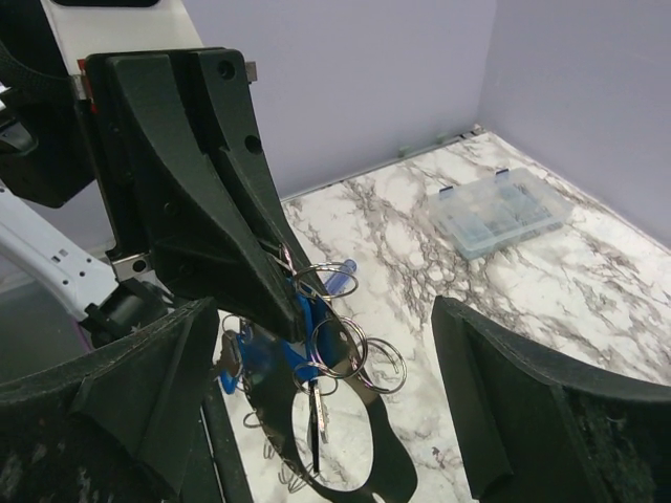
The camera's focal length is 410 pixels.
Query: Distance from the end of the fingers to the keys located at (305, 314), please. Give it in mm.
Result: 9 mm
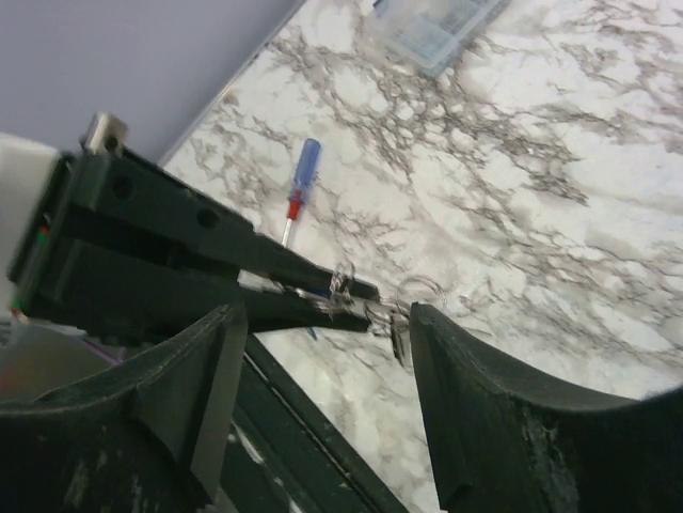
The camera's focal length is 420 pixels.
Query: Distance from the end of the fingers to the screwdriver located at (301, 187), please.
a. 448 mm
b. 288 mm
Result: a
